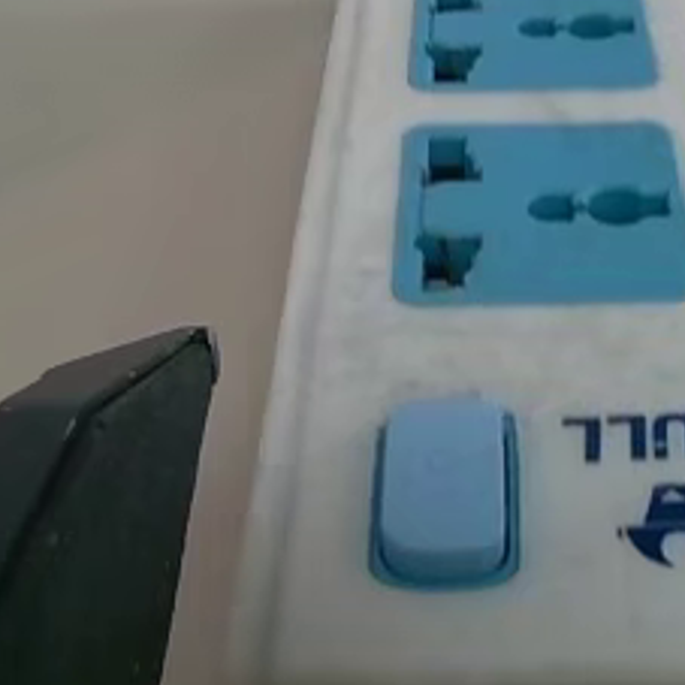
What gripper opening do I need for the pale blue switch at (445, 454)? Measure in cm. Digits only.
1.2

